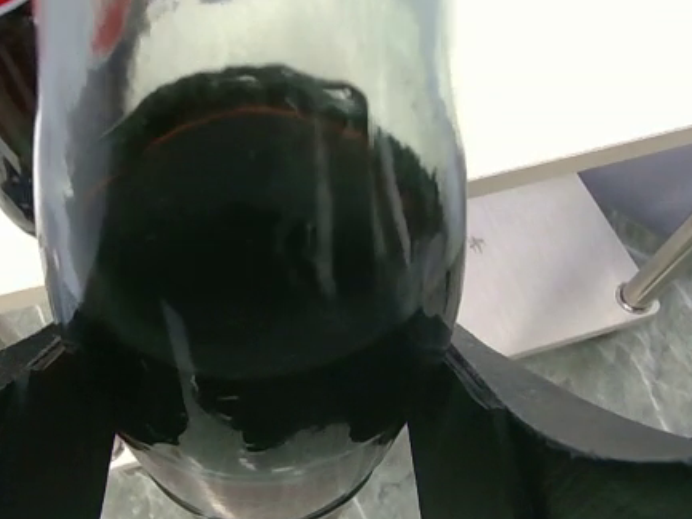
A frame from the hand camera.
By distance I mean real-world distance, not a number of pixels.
Q: how far the spot at 572,15 from the spot at 636,42
Reply in plain English.
A: The distance is about 1.4 inches.
Q: Which of the spot at 408,348 or the spot at 288,8 is the shorter distance from the camera? Reply in plain English.
A: the spot at 288,8
Q: Guess how far the spot at 133,376 is from the lens. Reply in plain English.
A: Its depth is about 3.5 inches.
Q: The spot at 37,423 nearer to the lens than the spot at 636,42? (Y/N)
A: Y
Q: Taking the spot at 27,414 as the reference, how far behind it is the spot at 572,15 in depth? Reply in plain English.
A: The gap is 9.7 inches.
Q: how far is it the spot at 133,376 to the spot at 408,348
Reply in plain English.
A: Estimated: 1.6 inches.
